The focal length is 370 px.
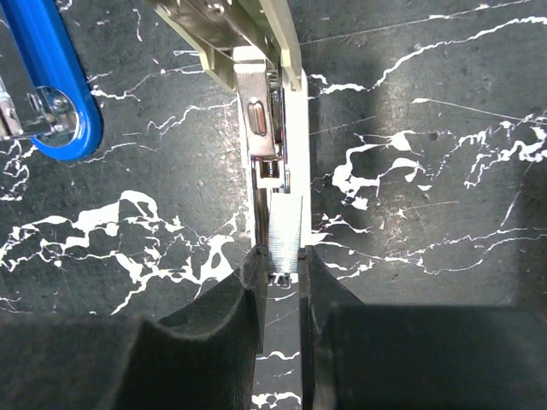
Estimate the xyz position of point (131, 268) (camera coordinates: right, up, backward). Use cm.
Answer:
(-7.9, -3.6, -21.2)

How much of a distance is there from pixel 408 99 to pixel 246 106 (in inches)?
2.98

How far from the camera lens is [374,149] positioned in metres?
0.168

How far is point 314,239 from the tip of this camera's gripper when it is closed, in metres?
0.041

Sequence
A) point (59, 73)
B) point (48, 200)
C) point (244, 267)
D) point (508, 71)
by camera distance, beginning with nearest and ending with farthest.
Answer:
point (244, 267) → point (508, 71) → point (59, 73) → point (48, 200)

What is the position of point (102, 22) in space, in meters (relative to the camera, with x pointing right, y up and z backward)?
(-0.078, 0.083, -0.175)

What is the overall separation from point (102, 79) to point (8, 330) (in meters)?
0.175

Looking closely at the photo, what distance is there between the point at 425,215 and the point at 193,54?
0.430ft

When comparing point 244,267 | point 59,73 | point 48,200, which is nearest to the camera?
point 244,267

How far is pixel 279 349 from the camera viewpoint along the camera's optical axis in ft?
0.688

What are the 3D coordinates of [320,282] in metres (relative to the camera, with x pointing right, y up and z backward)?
(0.013, -0.021, -0.099)

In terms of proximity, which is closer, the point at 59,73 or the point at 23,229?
the point at 59,73

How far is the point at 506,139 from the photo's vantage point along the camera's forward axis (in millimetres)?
155

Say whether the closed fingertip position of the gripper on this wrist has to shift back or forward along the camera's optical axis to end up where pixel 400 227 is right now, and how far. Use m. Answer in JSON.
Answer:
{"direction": "forward", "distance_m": 0.027}

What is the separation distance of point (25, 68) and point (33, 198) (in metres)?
0.075

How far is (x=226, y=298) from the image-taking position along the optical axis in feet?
0.295

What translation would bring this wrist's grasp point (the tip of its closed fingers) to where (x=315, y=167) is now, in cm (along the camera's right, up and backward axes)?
(1.6, 3.7, -2.6)

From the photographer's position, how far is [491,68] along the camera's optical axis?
0.149 m

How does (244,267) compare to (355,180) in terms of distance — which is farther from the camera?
(355,180)

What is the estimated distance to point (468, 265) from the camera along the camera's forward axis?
6.87 inches

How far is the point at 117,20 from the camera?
17.4cm

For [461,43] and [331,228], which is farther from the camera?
[331,228]

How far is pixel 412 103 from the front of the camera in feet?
0.521

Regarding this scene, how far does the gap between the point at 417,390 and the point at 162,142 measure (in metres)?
0.177

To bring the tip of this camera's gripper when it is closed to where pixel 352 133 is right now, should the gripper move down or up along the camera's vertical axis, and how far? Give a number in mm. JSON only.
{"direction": "up", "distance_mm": 52}

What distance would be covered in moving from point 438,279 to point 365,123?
0.087m

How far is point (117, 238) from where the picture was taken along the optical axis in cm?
20.8
